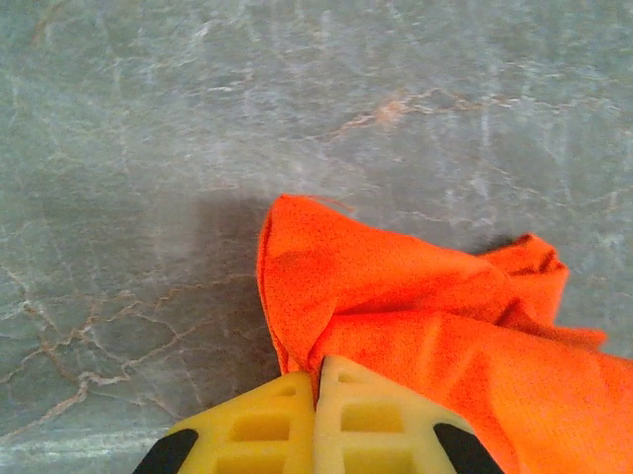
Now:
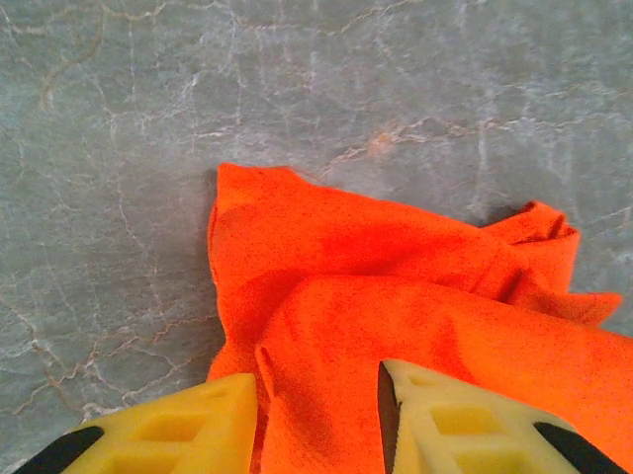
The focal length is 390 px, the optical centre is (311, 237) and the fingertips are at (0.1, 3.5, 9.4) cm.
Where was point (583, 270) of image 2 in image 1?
[574, 251]
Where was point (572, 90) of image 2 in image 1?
[568, 73]
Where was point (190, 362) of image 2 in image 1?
[194, 331]
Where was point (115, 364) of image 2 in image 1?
[114, 331]
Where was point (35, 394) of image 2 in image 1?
[25, 361]
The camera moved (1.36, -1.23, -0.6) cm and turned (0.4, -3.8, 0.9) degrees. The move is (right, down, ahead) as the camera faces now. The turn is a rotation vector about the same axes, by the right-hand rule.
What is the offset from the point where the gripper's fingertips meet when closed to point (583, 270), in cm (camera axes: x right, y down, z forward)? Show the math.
In image 1: (574, 251)
Lens distortion: small
With the camera's turn undone = (574, 251) rotated by (-0.4, 3.8, -0.9) degrees = (614, 250)
Parallax in x = 614 - 583 = 31 px
Pixels from centre = 614 - 311 = 303 px
Depth = (focal length × move right - pixels from centre × move ahead) / parallax = (390 × 1.36 - 303 × (-0.6)) / 31 = (530.4 - (-181.8)) / 31 = 712.2 / 31 = 23.0 cm
Right of the camera ≈ 16.2 cm
Down from the camera ≈ 1.9 cm
Offset = (right, down, depth) - fingertips = (16.2, 1.9, 23.0) - (0.1, 3.5, 9.4) = (16.1, -1.6, 13.6) cm
Would closing now pinch that exact spot? no
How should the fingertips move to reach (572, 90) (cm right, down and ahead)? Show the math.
In image 1: (568, 73)
Lens distortion: small
With the camera's turn undone = (568, 73) rotated by (-0.4, 3.8, -0.9) degrees = (603, 64)
Parallax in x = 603 - 572 = 31 px
Pixels from centre = 603 - 311 = 292 px
Depth = (focal length × move right - pixels from centre × move ahead) / parallax = (390 × 1.36 - 292 × (-0.6)) / 31 = (530.4 - (-175.2)) / 31 = 705.6 / 31 = 22.8 cm
Right of the camera ≈ 15.5 cm
Down from the camera ≈ -8.7 cm
Offset = (right, down, depth) - fingertips = (15.5, -8.7, 22.8) - (0.1, 3.5, 9.4) = (15.4, -12.2, 13.4) cm
Would closing now pinch that exact spot? no
